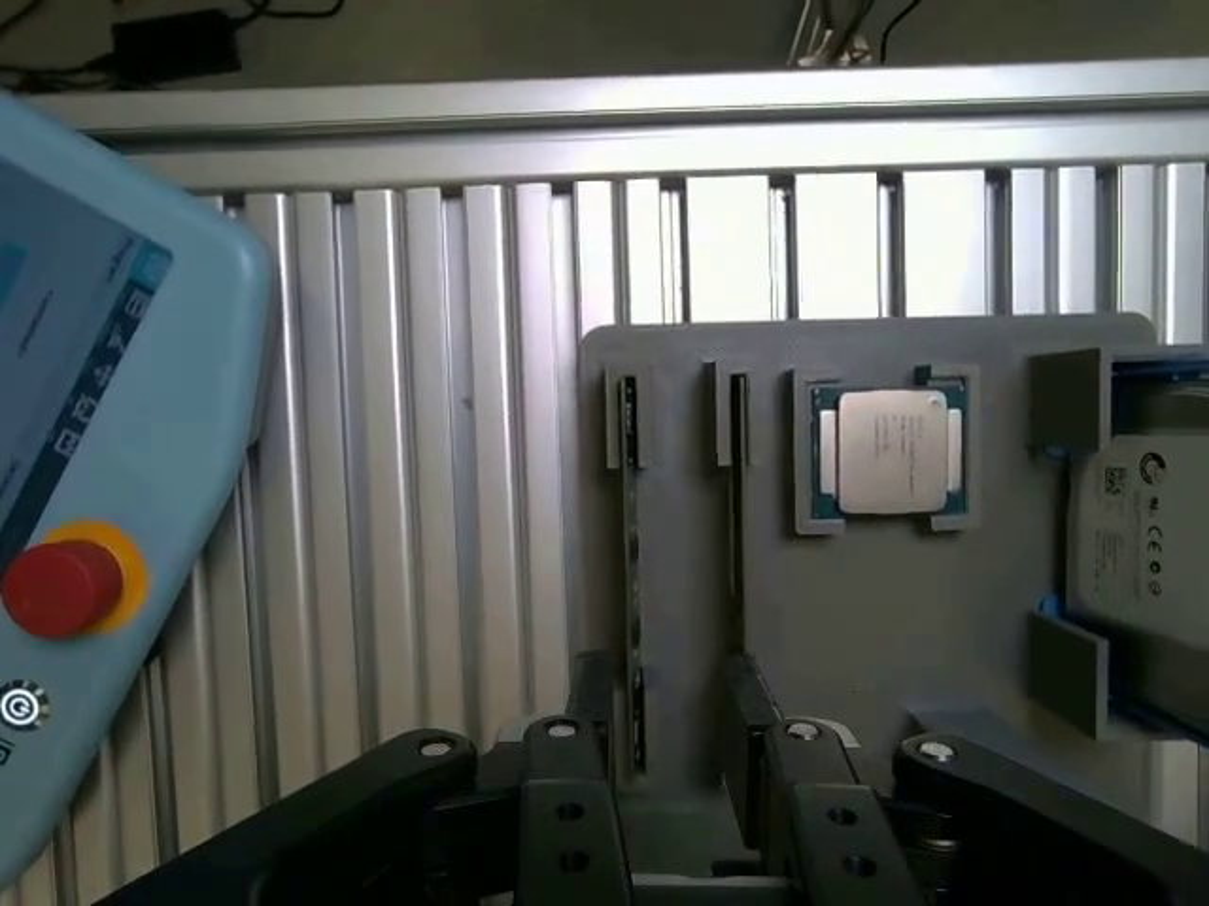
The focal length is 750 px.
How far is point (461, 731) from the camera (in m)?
0.28
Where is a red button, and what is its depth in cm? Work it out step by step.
Pixel: (61, 586)
Endpoints: (56, 542), (67, 634)
Size in pixels = sqrt((67 - 56)^2 + (634 - 542)^2) = 93 px
Real size: about 2.8 cm
Distance = focal length * real size / size in pixels = 750 * 2.8 / 93 = 22.6 cm
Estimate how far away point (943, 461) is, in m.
0.25
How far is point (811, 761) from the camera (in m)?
0.10
